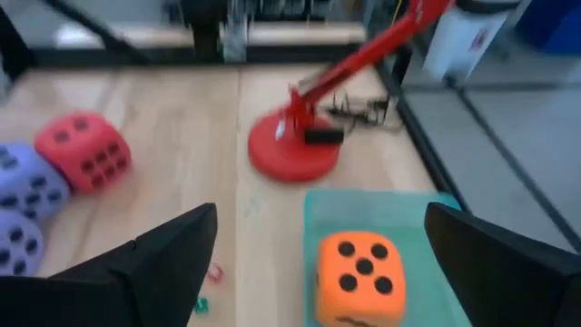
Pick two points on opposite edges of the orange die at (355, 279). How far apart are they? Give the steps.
Actual size ≈ 8.3 cm
Edge pixels: (317, 279), (404, 279)
Size in pixels = 404 − 317 = 87 px
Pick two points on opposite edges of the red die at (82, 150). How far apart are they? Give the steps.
Actual size ≈ 8.2 cm
Edge pixels: (62, 171), (109, 124)
Size in pixels = √((109 − 62)² + (171 − 124)²) = 66 px
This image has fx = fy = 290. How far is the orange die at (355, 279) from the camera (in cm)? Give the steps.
Distance from the camera = focal length × actual size / size in pixels = 290 × 8.3 / 87 = 27.7 cm
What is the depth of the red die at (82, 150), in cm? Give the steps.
Distance from the camera = focal length × actual size / size in pixels = 290 × 8.2 / 66 = 36.0 cm
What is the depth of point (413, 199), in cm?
36.0
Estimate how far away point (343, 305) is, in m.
0.263
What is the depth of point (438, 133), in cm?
173.7
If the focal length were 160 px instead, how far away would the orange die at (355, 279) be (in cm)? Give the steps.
Distance from the camera = focal length × actual size / size in pixels = 160 × 8.3 / 87 = 15.3 cm
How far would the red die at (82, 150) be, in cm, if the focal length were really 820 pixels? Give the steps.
Distance from the camera = focal length × actual size / size in pixels = 820 × 8.2 / 66 = 101.9 cm
